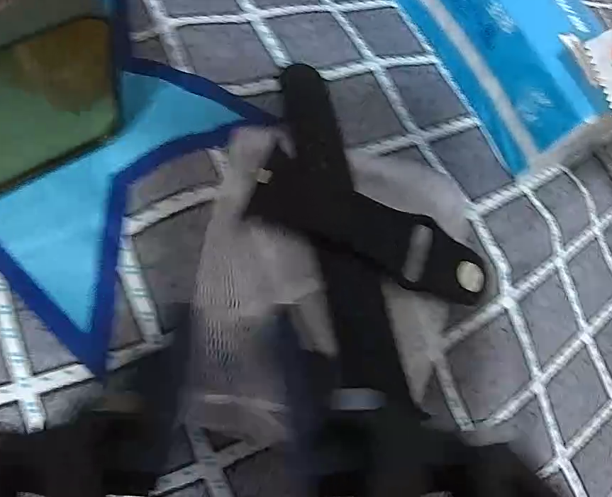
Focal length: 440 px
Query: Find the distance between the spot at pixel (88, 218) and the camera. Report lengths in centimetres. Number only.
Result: 12.5
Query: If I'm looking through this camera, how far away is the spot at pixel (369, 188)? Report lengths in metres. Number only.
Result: 0.157
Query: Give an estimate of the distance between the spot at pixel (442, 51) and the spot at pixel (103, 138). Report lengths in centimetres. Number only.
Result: 16.2
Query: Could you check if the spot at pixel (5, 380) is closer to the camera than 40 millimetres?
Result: no
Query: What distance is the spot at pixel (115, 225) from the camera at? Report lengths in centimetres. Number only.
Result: 12.7
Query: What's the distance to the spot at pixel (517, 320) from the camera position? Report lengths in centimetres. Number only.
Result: 16.1
